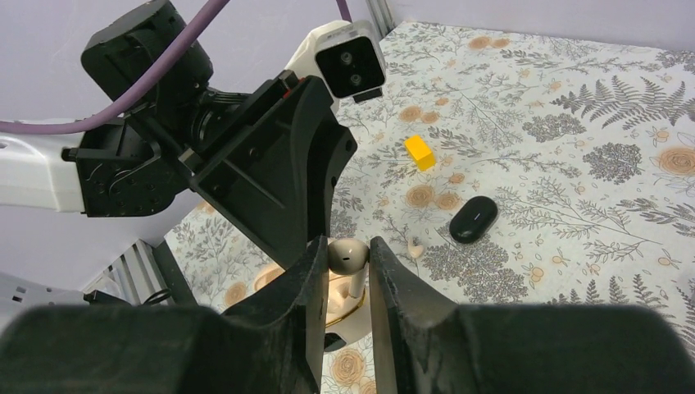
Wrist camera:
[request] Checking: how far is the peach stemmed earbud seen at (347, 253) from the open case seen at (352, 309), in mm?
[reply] 37 millimetres or so.
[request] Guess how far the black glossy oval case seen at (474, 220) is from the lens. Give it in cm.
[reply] About 41 centimetres from the camera.
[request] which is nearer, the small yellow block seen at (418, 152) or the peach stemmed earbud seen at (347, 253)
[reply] Going with the peach stemmed earbud.
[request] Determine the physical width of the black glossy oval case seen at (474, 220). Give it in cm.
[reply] Around 4 centimetres across.
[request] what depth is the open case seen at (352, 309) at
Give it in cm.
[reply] About 16 centimetres from the camera.
